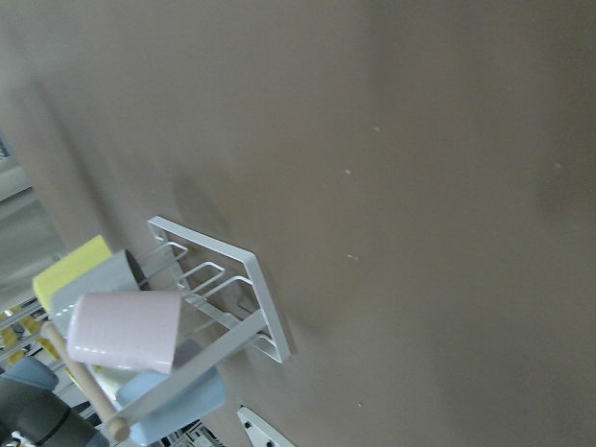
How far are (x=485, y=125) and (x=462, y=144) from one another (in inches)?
0.57

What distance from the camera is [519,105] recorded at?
6.67 inches

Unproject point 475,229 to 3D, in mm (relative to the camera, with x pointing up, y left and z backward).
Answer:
(-3, -85, -213)

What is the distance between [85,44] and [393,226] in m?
0.407

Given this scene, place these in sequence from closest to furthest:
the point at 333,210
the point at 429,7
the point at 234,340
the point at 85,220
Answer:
the point at 429,7
the point at 333,210
the point at 234,340
the point at 85,220

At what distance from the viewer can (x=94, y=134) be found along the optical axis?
615mm

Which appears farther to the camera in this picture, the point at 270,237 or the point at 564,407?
the point at 270,237

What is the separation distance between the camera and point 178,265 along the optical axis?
1.972 feet

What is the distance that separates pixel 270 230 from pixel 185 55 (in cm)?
15.1

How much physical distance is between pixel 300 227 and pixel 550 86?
7.94 inches

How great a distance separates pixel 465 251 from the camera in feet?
0.736

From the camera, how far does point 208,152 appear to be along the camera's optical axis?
384 mm

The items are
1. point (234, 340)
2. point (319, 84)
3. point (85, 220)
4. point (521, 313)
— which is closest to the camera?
point (521, 313)

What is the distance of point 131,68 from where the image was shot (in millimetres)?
417

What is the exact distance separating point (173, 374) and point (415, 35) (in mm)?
327

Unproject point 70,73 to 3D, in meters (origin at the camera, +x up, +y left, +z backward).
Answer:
(0.190, 0.288, -0.563)

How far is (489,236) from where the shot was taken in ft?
0.685

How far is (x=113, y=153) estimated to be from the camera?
59.5cm

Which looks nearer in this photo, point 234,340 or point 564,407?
point 564,407

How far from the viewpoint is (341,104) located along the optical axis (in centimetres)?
23.9

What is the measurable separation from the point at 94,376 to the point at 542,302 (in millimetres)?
399

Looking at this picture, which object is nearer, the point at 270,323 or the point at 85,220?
the point at 270,323

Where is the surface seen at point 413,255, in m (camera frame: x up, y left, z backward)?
(-0.018, -0.066, -0.255)
